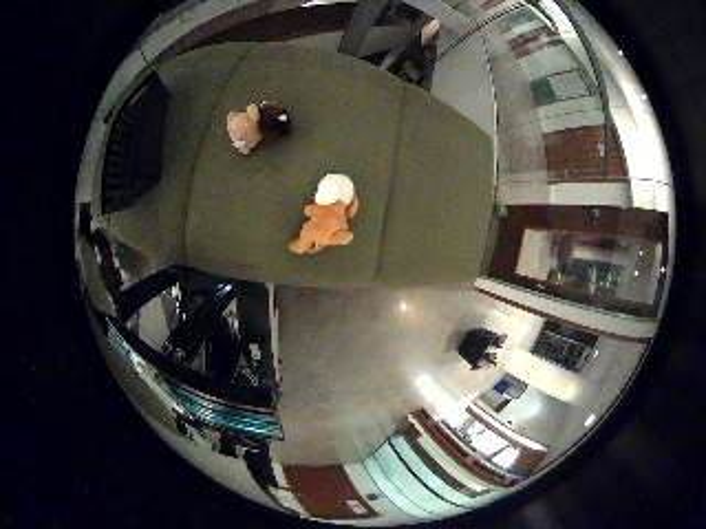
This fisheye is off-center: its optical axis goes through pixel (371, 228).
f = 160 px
How far does the tabletop seen at column 442, row 188 lie from the point of view of this shot? (Unit: meters) Answer in JSON.
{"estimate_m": 0.562}

For my depth test, please say which of the orange plush toy seen at column 327, row 221 and point column 444, row 80 is the farther object. Answer in JSON.
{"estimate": "point column 444, row 80"}

Can you estimate how far the tabletop seen at column 442, row 188 is from point column 343, row 210? (Unit: meters) Answer in JSON.
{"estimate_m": 0.386}

